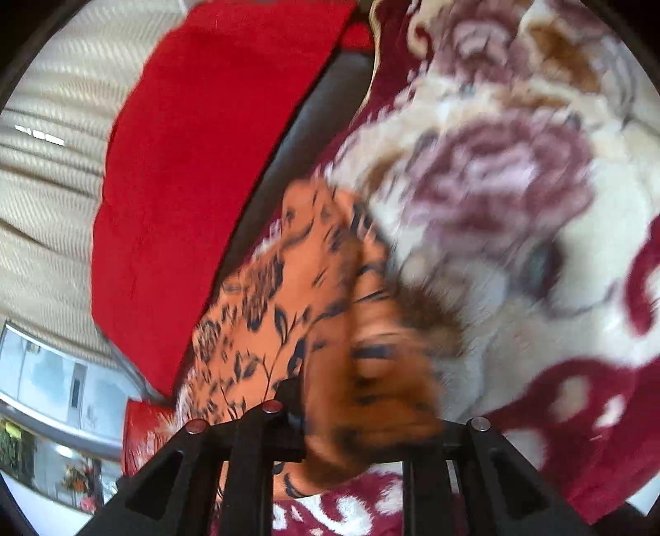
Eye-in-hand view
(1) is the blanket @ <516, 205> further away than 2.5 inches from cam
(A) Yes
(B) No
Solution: (A)
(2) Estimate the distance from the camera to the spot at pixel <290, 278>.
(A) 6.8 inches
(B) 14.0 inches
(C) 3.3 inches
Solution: (A)
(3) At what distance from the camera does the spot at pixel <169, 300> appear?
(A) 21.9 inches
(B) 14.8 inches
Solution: (A)
